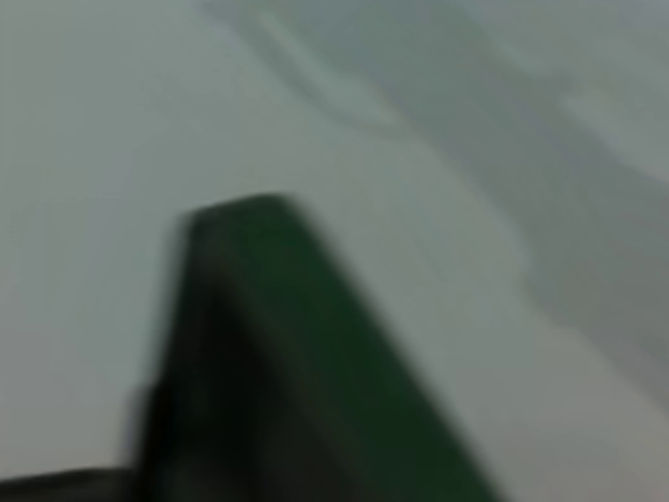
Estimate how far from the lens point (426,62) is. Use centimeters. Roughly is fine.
41
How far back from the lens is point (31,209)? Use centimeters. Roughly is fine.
32
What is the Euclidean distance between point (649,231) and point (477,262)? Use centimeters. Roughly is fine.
6
